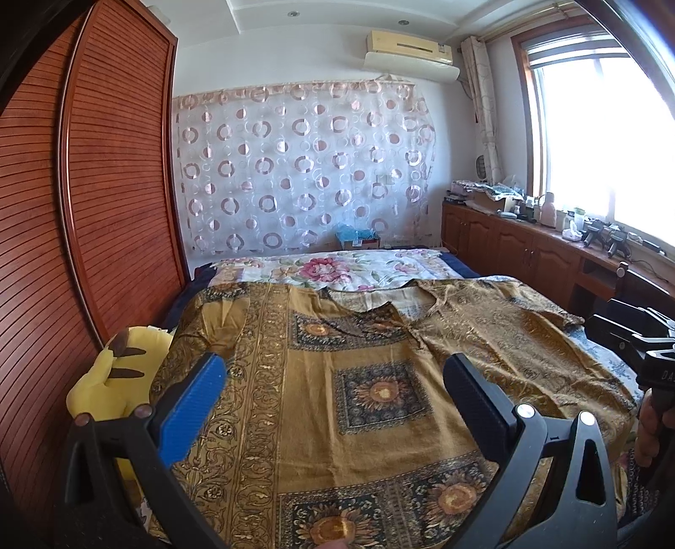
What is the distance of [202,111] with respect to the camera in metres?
1.57

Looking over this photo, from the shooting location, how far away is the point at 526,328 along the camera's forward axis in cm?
33.4

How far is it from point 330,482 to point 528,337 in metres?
0.35

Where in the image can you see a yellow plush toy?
[113, 379]

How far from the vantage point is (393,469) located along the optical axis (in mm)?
175

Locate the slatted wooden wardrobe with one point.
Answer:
[83,212]

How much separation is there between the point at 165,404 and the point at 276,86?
7.378ft

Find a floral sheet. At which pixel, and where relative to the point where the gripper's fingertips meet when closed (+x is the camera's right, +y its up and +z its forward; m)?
[338,265], offset (0.015, 0.108, 1.206)

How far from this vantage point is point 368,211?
212.8 cm

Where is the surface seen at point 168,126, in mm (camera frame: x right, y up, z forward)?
(-811, 744, 898)

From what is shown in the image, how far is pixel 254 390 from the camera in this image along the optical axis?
0.25 metres

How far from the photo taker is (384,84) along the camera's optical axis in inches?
66.45

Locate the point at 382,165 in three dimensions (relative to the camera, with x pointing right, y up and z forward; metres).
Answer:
(0.390, 0.947, 1.976)

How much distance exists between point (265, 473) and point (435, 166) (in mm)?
2399

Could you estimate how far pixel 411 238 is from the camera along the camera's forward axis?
7.365 ft

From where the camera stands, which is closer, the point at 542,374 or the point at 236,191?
the point at 542,374

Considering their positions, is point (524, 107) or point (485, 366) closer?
point (485, 366)

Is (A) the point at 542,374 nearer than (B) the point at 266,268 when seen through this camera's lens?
Yes

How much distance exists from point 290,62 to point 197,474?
2407 mm

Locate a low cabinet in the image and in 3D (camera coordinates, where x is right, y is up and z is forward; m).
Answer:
(527, 245), at (1.170, 0.208, 1.248)

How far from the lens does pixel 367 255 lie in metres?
1.48
